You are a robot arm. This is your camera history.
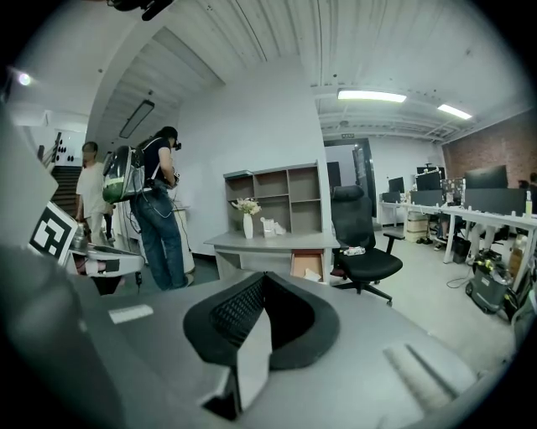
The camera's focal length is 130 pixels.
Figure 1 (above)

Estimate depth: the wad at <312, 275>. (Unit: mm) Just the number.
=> 687
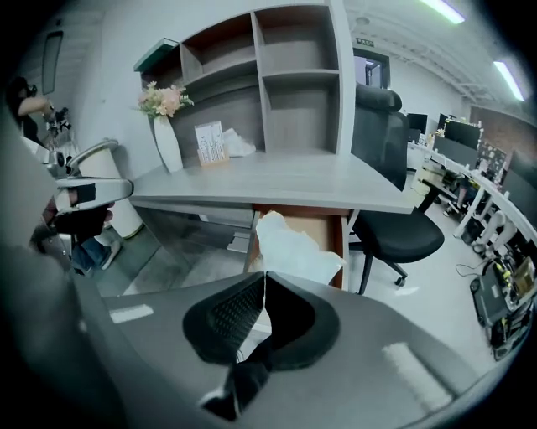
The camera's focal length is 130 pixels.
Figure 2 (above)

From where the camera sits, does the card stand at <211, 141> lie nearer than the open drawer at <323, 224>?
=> no
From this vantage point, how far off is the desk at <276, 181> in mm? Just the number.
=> 237
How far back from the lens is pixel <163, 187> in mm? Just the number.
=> 291
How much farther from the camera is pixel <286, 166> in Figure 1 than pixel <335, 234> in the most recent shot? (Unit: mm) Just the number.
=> 886
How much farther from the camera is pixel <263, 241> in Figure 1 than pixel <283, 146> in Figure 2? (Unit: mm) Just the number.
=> 416
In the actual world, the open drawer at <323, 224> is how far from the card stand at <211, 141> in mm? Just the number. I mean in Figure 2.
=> 432
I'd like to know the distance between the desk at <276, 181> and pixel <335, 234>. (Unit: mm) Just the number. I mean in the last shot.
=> 179
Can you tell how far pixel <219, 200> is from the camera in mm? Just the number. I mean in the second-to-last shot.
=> 1418
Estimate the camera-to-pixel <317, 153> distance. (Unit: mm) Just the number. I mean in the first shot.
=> 1052
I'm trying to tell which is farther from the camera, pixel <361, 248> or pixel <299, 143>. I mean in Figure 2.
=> pixel <361, 248>
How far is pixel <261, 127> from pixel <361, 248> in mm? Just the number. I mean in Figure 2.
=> 952
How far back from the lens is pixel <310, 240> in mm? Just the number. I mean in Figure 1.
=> 849
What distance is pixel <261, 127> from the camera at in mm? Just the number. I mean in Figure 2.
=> 500
